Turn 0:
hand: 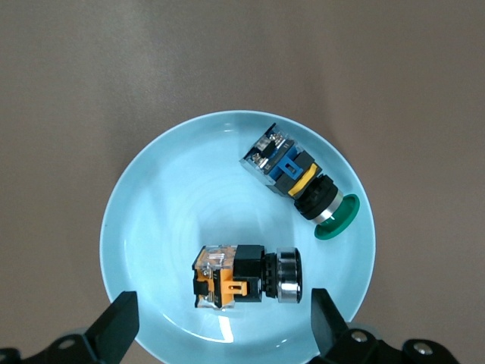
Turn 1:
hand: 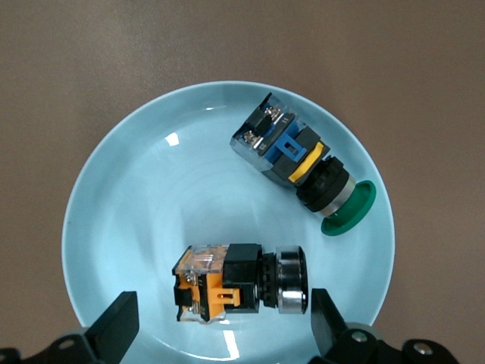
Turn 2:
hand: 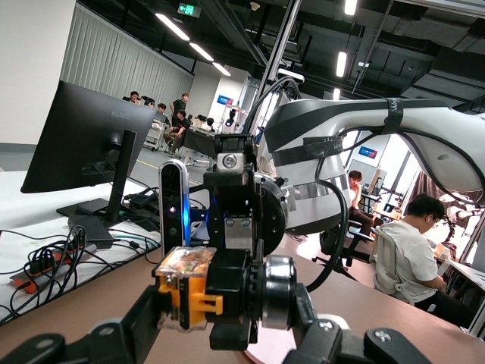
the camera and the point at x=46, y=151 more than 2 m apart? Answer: nope
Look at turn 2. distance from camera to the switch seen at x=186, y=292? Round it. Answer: approximately 0.13 m
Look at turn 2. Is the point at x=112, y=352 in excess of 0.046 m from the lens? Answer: yep
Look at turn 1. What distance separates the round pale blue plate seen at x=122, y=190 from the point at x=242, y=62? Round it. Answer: approximately 0.10 m
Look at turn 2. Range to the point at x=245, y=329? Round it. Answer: approximately 0.18 m
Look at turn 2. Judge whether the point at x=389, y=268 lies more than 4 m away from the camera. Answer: nope
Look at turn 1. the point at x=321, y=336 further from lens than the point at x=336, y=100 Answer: nope
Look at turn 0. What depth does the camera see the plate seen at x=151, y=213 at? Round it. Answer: approximately 0.21 m
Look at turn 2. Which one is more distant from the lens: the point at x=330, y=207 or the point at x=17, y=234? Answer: the point at x=17, y=234
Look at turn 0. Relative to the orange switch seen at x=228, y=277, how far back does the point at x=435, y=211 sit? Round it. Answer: approximately 0.04 m
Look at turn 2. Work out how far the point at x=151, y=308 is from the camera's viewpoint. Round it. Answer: approximately 0.14 m
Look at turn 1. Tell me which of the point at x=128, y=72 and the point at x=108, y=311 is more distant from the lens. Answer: the point at x=128, y=72
